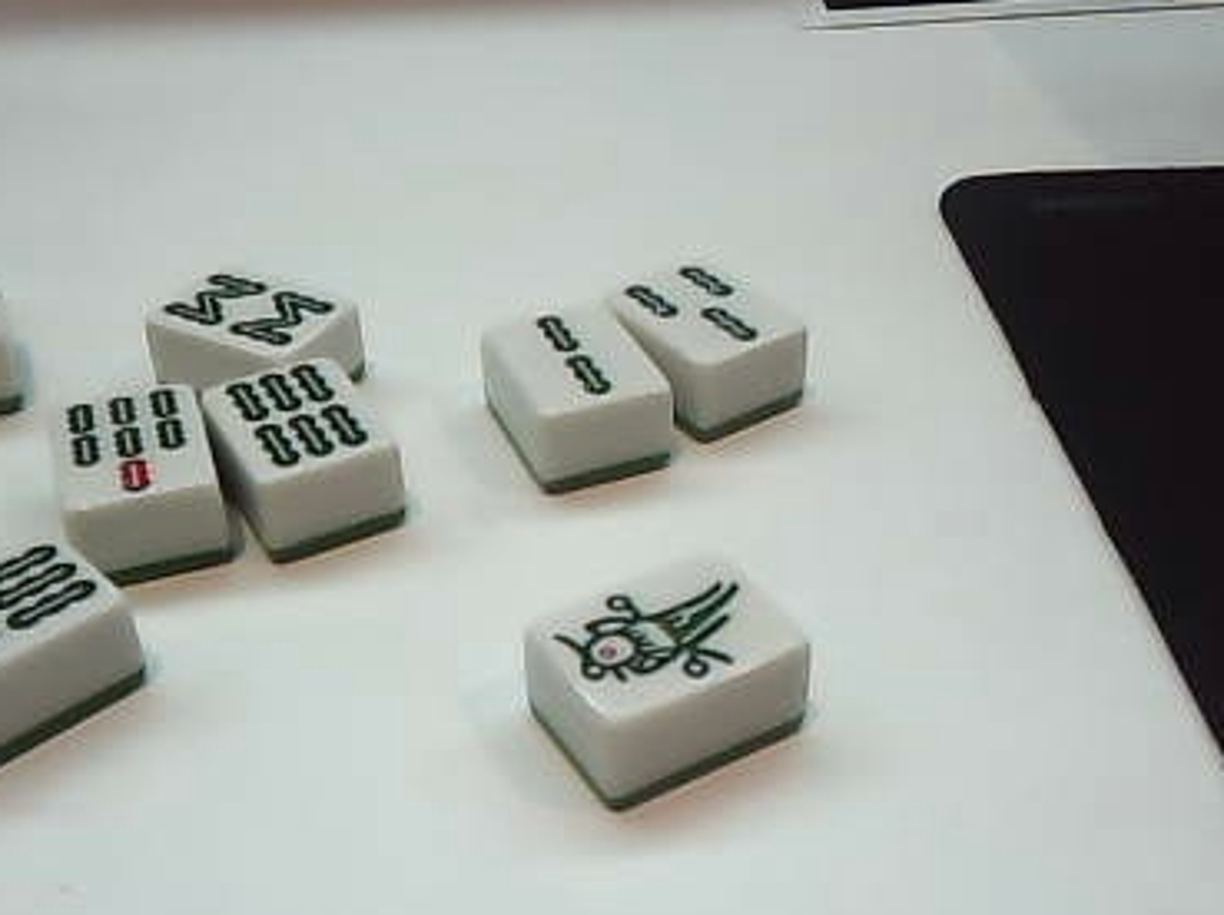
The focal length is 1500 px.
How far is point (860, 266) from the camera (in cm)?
42.0
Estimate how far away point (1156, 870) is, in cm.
25.3
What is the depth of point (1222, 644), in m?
0.292
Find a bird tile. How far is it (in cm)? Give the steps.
Pixel: (671, 684)
Opposite edges: (547, 731), (788, 620)
Apparent span = sqrt((788 - 547)^2 + (731 - 620)^2) = 265 px
Actual span: about 4.8 cm
Depth = focal length * actual span / apparent span = 1500 * 4.8 / 265 = 27.2 cm
